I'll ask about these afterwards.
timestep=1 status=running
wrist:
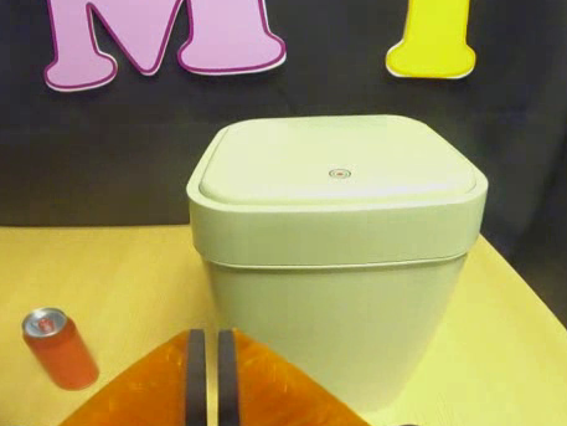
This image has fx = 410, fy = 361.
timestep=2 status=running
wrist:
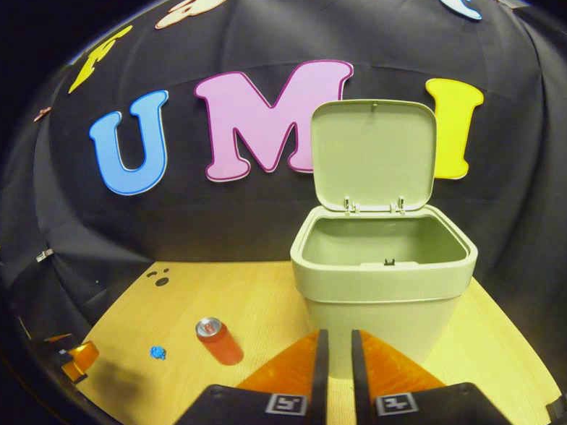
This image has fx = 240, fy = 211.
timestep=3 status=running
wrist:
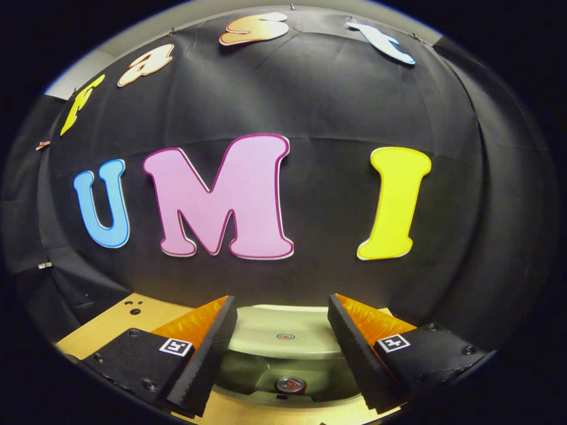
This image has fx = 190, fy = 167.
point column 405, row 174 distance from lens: 34 cm
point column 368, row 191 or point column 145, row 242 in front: point column 368, row 191
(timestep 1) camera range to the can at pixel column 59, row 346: 34 cm
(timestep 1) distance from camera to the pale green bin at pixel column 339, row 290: 25 cm
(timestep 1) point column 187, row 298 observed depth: 56 cm
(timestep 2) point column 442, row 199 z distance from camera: 50 cm
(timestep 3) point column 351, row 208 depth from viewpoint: 38 cm
